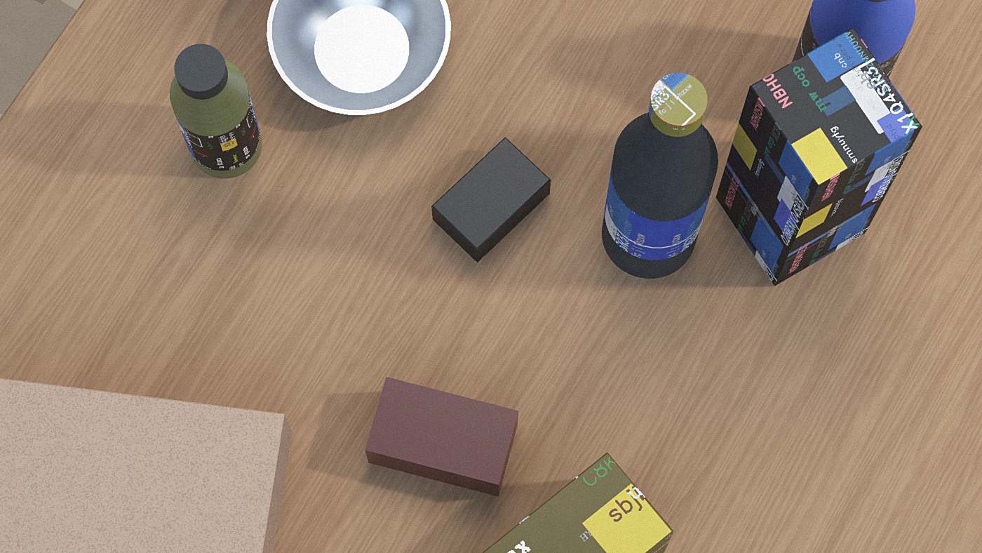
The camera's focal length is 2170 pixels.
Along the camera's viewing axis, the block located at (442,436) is 1.30 meters out.
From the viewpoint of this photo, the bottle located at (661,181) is 1.21 meters away.
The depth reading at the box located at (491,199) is 1.35 meters.
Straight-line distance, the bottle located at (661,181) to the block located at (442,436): 0.21 meters.
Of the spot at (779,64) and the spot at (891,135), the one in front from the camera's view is the spot at (891,135).
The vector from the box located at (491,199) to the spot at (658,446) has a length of 0.18 meters.
